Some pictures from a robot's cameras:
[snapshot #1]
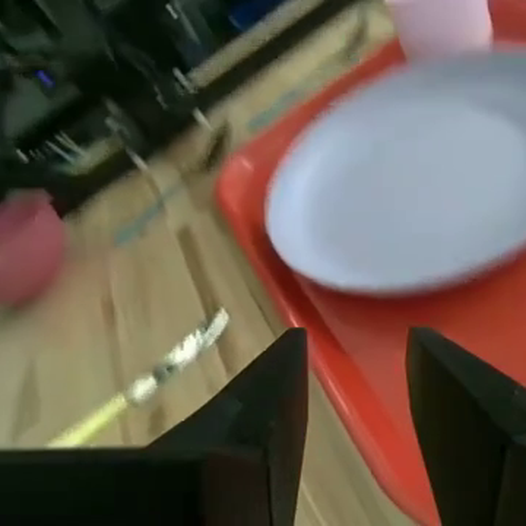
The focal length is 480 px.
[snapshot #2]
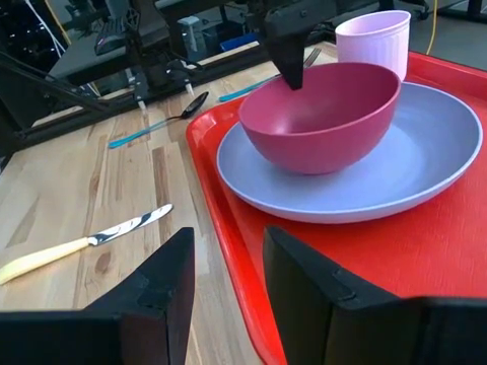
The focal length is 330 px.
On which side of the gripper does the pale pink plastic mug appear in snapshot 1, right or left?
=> right
